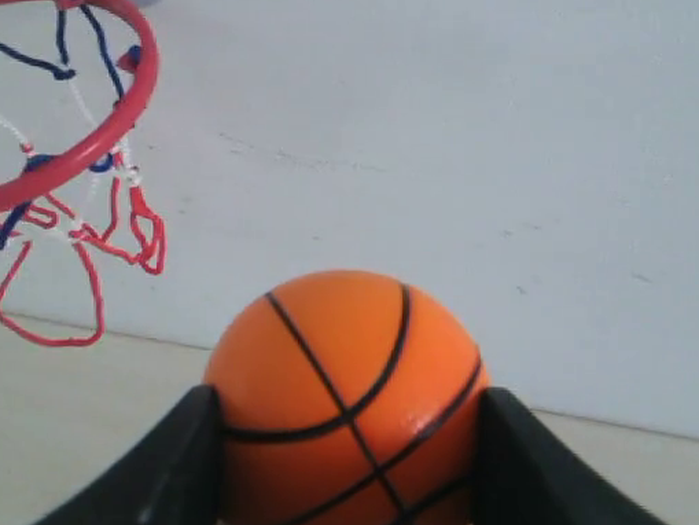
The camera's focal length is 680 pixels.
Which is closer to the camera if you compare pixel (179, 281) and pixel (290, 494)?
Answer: Pixel (290, 494).
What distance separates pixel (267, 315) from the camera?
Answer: 11.4 centimeters.
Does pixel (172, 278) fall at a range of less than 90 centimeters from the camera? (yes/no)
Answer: Yes.
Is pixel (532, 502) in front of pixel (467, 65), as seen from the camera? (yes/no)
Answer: Yes.
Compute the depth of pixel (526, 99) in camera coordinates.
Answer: 24.0 centimeters.
